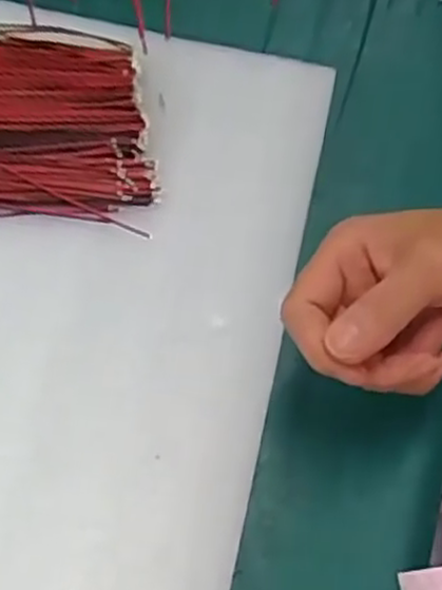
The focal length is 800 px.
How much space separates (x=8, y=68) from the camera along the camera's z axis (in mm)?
399

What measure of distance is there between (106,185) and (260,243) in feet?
0.251

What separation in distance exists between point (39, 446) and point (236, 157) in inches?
6.66

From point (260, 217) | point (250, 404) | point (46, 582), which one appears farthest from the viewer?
point (260, 217)

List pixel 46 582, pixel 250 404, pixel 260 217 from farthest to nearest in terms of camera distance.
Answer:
1. pixel 260 217
2. pixel 250 404
3. pixel 46 582

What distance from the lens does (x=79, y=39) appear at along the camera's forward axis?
16.43 inches

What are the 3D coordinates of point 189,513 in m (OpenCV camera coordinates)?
(-0.013, 0.088, 0.314)

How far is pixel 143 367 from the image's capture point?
0.344 metres

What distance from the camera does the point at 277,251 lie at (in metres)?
0.380

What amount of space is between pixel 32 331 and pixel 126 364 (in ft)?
0.145

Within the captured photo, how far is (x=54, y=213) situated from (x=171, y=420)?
0.114 m

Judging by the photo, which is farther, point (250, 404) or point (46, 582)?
point (250, 404)

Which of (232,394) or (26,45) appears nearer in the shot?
(232,394)

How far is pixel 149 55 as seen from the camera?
0.408m

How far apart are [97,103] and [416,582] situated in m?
0.258

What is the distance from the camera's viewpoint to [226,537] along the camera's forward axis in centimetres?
31.0

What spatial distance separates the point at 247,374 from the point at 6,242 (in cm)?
12.6

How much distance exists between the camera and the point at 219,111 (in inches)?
16.03

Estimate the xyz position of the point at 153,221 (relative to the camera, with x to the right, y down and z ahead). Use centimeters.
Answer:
(-3.1, -3.3, 37.5)

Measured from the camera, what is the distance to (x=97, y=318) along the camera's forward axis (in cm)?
35.5

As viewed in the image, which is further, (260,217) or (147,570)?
(260,217)

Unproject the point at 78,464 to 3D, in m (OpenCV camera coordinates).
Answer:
(-0.058, 0.070, 0.322)

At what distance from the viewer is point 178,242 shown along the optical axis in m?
0.373
